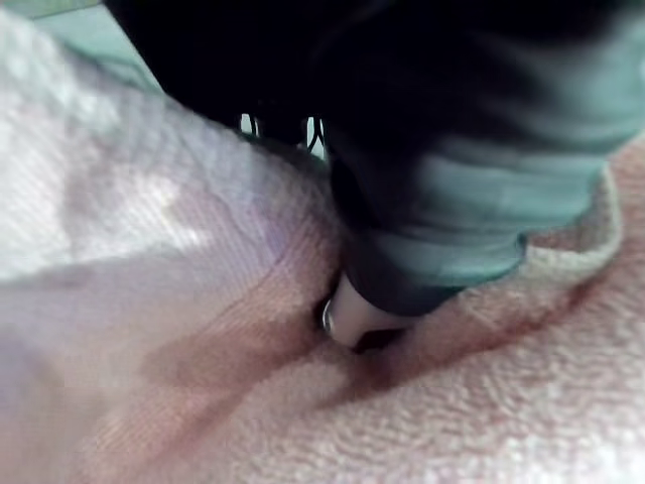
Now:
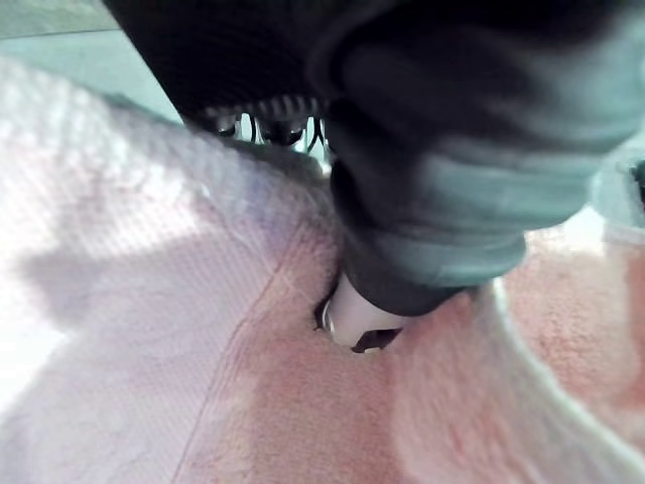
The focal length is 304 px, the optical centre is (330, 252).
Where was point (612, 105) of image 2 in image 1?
on the gripper
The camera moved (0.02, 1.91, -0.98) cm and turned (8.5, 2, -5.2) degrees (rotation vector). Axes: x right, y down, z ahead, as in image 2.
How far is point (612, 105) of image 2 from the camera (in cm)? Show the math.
Match in image 1: it moves with the camera, so can't triangulate
Estimated depth ≈ 5.1 cm
